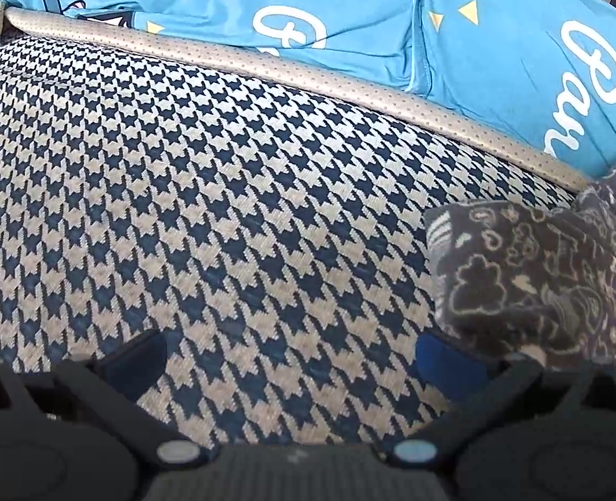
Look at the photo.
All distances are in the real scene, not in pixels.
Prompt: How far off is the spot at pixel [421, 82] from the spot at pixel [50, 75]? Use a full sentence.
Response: The distance separating the spot at pixel [50, 75] and the spot at pixel [421, 82] is roughly 38.4 centimeters.

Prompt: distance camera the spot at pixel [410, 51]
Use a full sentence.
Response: The spot at pixel [410, 51] sits 32.6 centimeters from the camera.

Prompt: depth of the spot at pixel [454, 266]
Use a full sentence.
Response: The spot at pixel [454, 266] has a depth from the camera of 20.2 centimeters.

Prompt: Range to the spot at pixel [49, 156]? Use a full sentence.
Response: The spot at pixel [49, 156] is at a depth of 26.6 centimeters.

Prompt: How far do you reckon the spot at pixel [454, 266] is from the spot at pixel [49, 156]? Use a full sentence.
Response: The spot at pixel [454, 266] and the spot at pixel [49, 156] sit about 30.2 centimeters from each other.

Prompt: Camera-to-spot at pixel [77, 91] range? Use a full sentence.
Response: The distance between the camera and the spot at pixel [77, 91] comes out to 31.2 centimeters.

